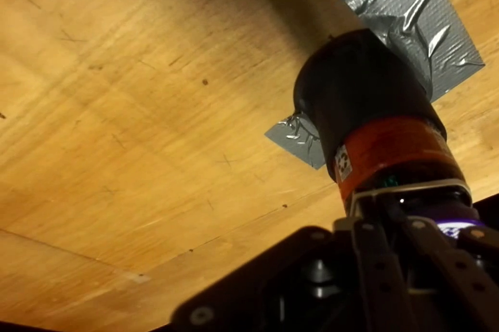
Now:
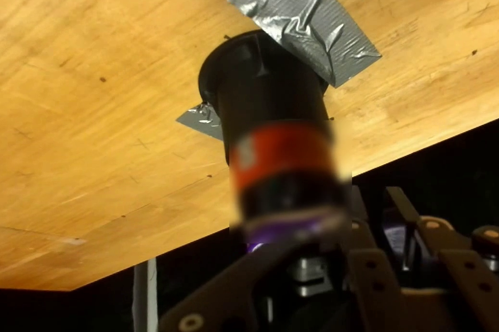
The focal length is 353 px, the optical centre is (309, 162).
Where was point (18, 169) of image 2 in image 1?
[106, 183]
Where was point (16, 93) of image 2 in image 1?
[124, 94]
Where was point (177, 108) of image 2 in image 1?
[268, 120]
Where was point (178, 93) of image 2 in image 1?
[273, 101]
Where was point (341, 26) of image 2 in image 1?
[447, 27]
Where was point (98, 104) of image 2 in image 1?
[195, 111]
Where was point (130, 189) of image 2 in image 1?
[203, 217]
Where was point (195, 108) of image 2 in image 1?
[285, 121]
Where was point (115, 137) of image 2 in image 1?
[203, 151]
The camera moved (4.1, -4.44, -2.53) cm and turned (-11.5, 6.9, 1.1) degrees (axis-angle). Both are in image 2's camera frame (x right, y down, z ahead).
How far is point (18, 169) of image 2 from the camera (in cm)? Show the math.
Same point in image 1: (106, 183)
Lens distortion: small
Without the rotation = (106, 183) rotated by (11.5, -6.9, -1.1) degrees = (43, 115)
Parallax in y = 115 - 169 = -54 px
Pixels from centre = 115 - 162 = -47 px
Depth = (focal length * move down - pixels from centre * move ahead) / parallax = (353 * (-4.44) - (-47) * (-2.53)) / (-54) = (-1567.32 - 118.91) / (-54) = -1686.23 / (-54) = 31.2 cm
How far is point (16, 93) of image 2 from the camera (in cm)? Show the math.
Same point in image 1: (124, 94)
Lens distortion: small
Without the rotation = (124, 94) rotated by (11.5, -6.9, -1.1) degrees = (49, 12)
Parallax in y = 12 - 93 = -81 px
Pixels from centre = 12 - 162 = -150 px
Depth = (focal length * move down - pixels from centre * move ahead) / parallax = (353 * (-4.44) - (-150) * (-2.53)) / (-81) = (-1567.32 - 379.5) / (-81) = -1946.82 / (-81) = 24.0 cm
